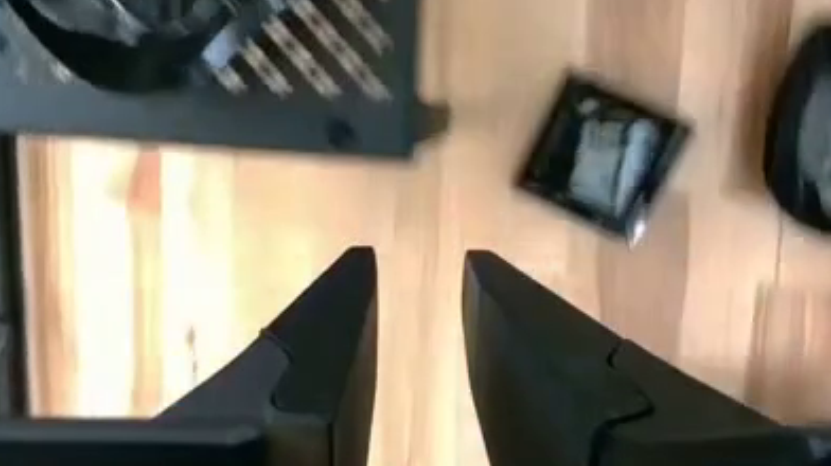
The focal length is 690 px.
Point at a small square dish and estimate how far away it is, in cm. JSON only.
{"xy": [609, 142], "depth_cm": 31.7}
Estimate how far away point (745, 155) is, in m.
0.315
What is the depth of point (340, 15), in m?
0.211
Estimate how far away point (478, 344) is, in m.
0.093
